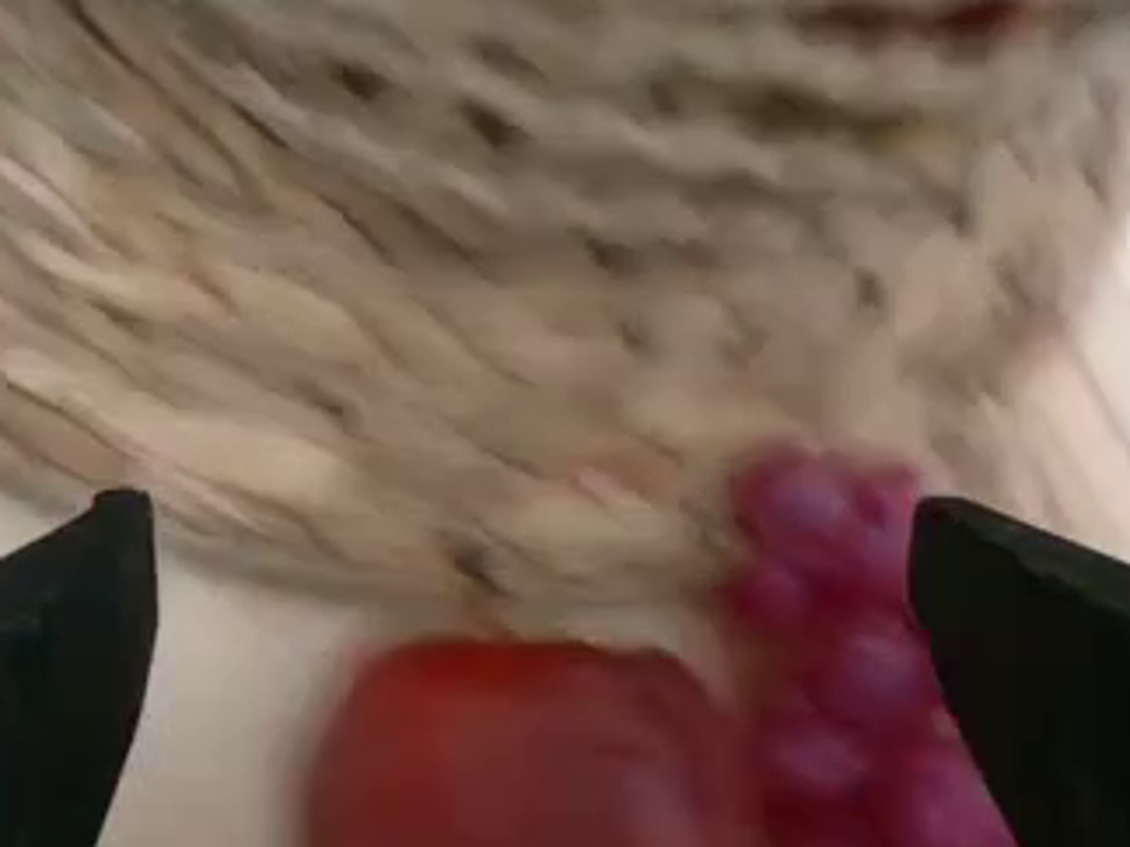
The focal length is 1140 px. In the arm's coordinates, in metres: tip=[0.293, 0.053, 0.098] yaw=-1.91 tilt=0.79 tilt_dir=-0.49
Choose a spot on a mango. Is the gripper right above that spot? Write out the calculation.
Mango: at (491, 792)
Spot straight below the gripper: (461, 633)
Gap right in the image ≈ 0.003 m
Gap up in the image ≈ -0.021 m
Image right, in the arm's axes = (cos(yaw), sin(yaw)) = (cos(-1.91), sin(-1.91)) = (-0.333, -0.943)
Image up, in the arm's axes = (-sin(yaw), cos(yaw)) = (0.943, -0.333)
Move = gap right × image right + gap up × image up = 0.003 × (-0.333, -0.943) + (-0.021) × (0.943, -0.333) = (-0.021, 0.004) m
Goal = tip + move = (0.293, 0.053) + (-0.021, 0.004) = (0.272, 0.057) m
Length of the move = √((-0.021)² + 0.004²) = 0.021 m
Lined up (within 0.02 m)? 0.021 ≥ 0.02, so no
